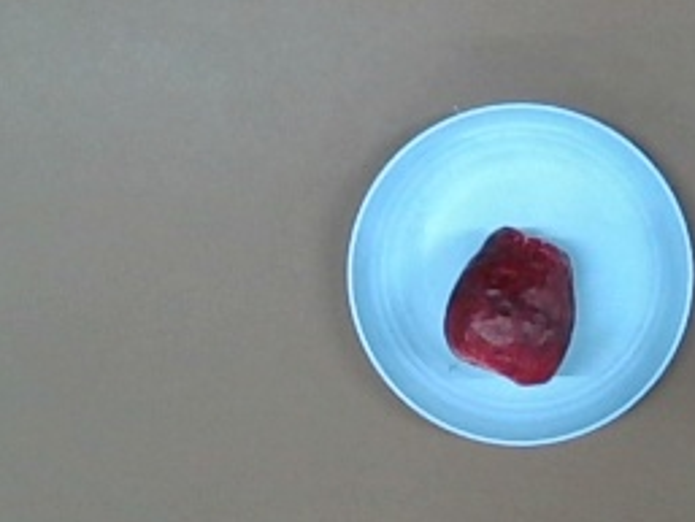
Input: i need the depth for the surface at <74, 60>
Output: 653 millimetres
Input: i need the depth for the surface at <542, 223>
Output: 607 millimetres
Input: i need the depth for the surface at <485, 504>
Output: 645 millimetres
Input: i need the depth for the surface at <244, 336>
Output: 657 millimetres
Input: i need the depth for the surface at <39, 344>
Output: 681 millimetres
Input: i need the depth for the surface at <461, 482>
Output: 646 millimetres
